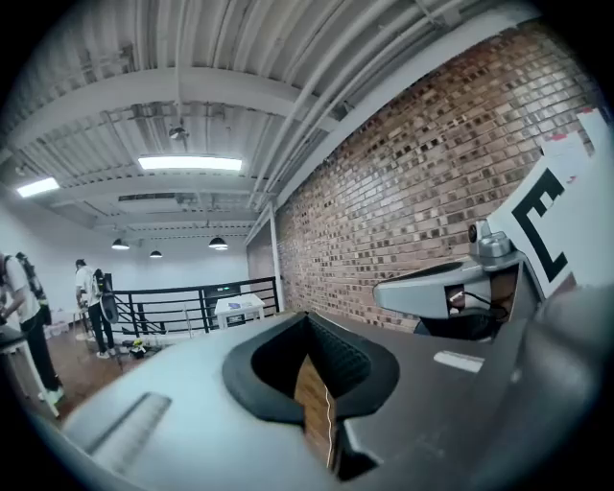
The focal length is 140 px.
Q1. Taking depth into account, what's the distance between the spot at <383, 296> and the spot at <428, 238>? Roughly is fine.
A1. approx 3 feet

Q2. Is the spot at <308, 174> or is the spot at <339, 192> the farther one from the camera?
A2. The spot at <308, 174> is further.

Q3. quick q: the spot at <383, 296> farther from cam than the spot at <229, 165>? True or false?
A3. False.

Q4. Tell me the distance between the camera and the spot at <223, 126>. Roughly is fine.
A4. Around 5 feet.

